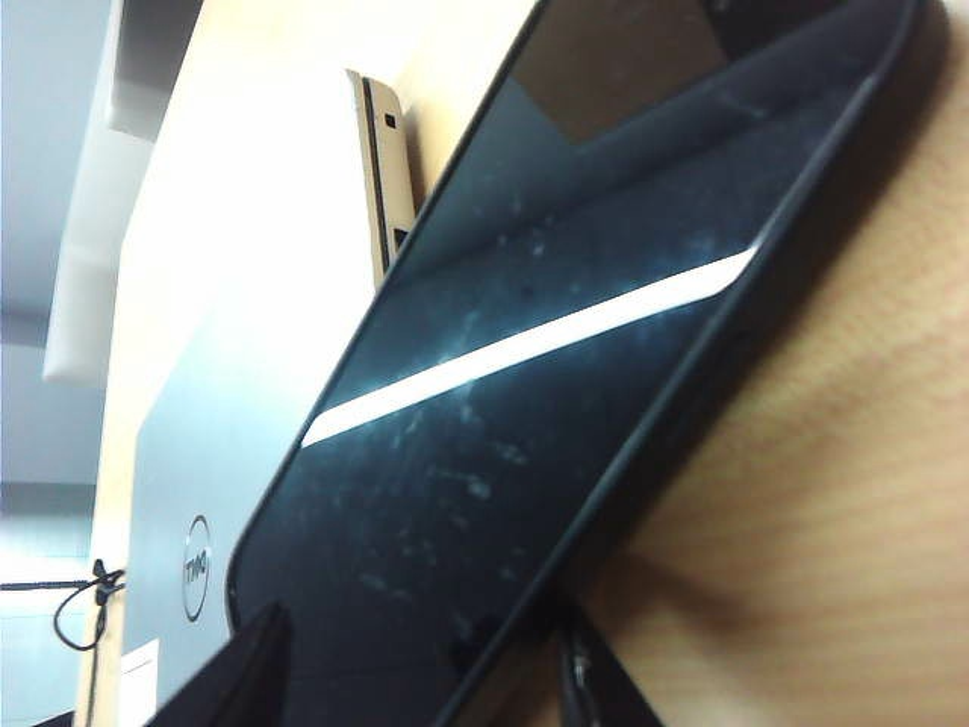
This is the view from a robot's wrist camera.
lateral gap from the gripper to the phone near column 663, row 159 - Right 3 cm
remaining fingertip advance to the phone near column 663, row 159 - 4 cm
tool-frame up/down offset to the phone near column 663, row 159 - Up 5 cm
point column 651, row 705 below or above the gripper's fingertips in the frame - Below
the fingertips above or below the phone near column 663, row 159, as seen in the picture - Below
